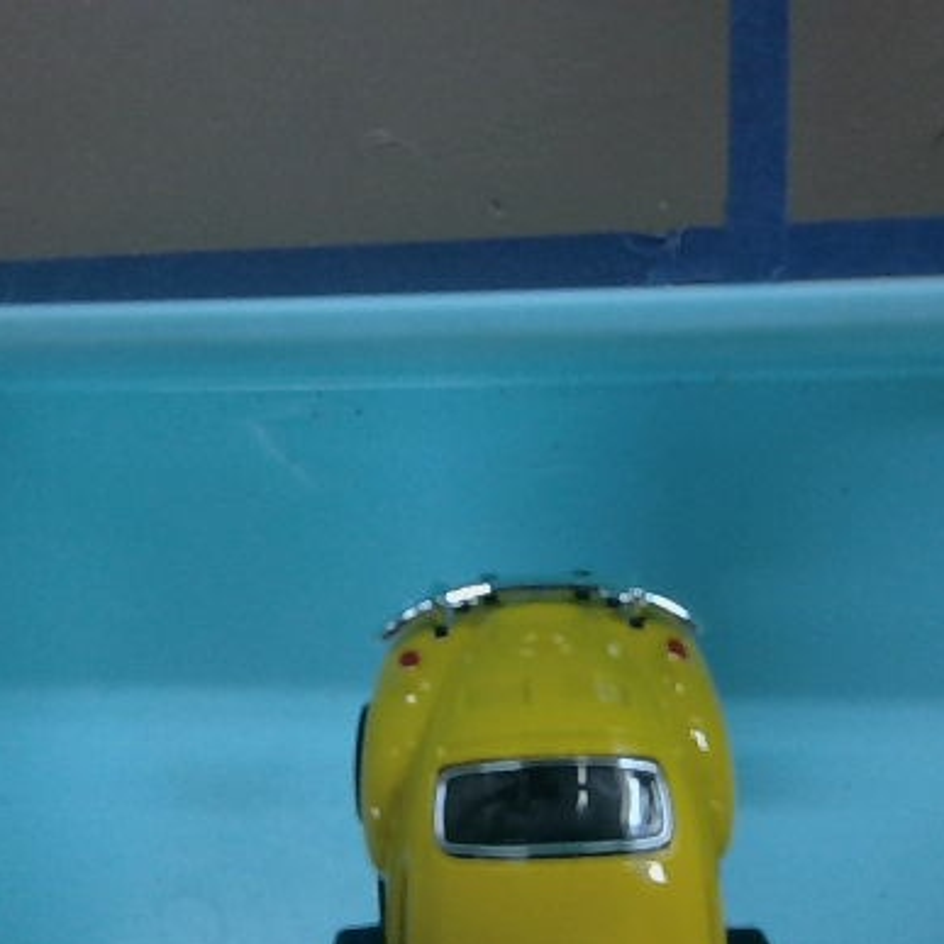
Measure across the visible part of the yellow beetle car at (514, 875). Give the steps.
Real size ≈ 4.0 cm
Endpoints: (379, 875), (715, 875)
Size in pixels = 715 − 379 = 336 px
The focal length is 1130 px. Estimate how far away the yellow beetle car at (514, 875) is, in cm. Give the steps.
Depth = focal length × real size ÷ size in pixels = 1130 × 4.0 ÷ 336 = 13.5 cm
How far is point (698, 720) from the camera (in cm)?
14.1
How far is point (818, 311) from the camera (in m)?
0.103
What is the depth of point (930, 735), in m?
0.205
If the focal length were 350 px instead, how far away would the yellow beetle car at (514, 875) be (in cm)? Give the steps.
Depth = focal length × real size ÷ size in pixels = 350 × 4.0 ÷ 336 = 4.2 cm
